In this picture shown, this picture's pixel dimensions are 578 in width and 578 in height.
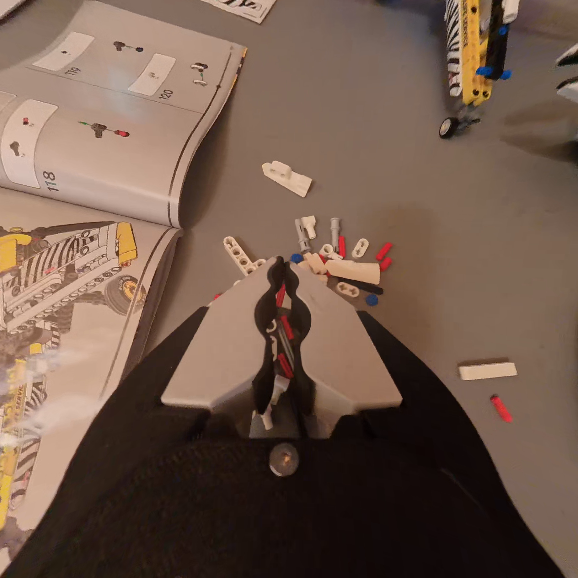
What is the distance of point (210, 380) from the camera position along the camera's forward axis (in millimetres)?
70

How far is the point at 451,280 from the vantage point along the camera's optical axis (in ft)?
0.61

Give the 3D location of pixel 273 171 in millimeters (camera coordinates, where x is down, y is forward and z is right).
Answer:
(-85, 183, -11)

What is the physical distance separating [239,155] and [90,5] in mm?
174

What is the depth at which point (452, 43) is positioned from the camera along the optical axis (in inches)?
7.64

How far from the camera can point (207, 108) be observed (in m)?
0.18

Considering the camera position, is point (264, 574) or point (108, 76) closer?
point (264, 574)

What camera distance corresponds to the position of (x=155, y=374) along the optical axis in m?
0.07

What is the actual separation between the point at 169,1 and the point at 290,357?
1.014 ft

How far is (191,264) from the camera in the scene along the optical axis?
161mm

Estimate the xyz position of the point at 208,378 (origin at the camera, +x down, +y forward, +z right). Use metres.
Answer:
(0.025, 0.070, -0.022)

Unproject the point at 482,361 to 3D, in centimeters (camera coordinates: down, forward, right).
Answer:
(4.9, 17.3, 13.2)

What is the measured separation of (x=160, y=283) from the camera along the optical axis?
0.486 ft

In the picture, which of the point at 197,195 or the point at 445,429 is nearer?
the point at 445,429

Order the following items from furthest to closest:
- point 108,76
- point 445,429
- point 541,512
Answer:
point 108,76 > point 541,512 > point 445,429

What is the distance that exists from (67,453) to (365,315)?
14.9cm

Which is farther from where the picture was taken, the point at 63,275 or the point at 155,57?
the point at 155,57

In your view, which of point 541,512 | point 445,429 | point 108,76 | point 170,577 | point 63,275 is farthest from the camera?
point 108,76

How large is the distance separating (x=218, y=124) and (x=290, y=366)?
7.21 inches

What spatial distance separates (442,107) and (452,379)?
23.3cm

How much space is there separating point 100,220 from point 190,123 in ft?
0.27

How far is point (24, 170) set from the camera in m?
0.14

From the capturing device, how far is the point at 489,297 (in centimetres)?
18.6
